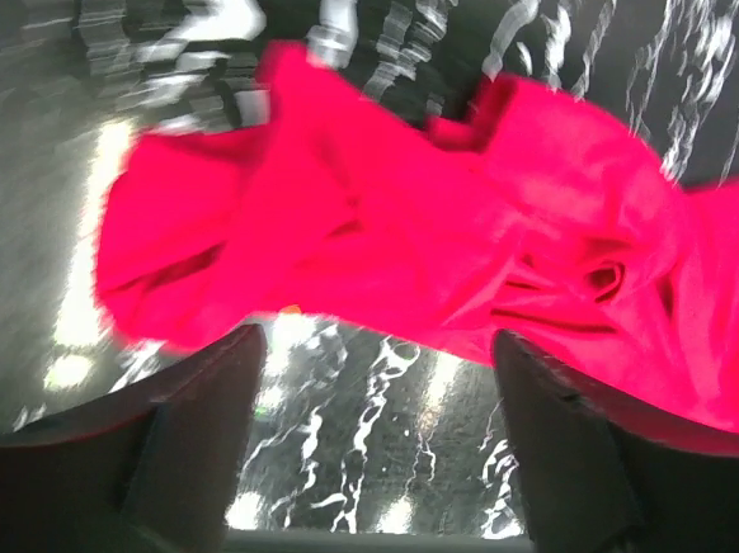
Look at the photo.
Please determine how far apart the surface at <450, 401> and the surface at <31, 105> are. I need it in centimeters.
Approx. 28.2 centimeters.
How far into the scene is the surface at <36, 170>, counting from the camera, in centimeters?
Approx. 23.0 centimeters.
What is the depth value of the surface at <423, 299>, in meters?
Approx. 0.279 meters.
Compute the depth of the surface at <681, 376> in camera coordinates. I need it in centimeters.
Approx. 36.3 centimeters.
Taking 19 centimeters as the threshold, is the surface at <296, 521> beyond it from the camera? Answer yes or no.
Yes.
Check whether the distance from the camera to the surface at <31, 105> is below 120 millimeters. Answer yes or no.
No.
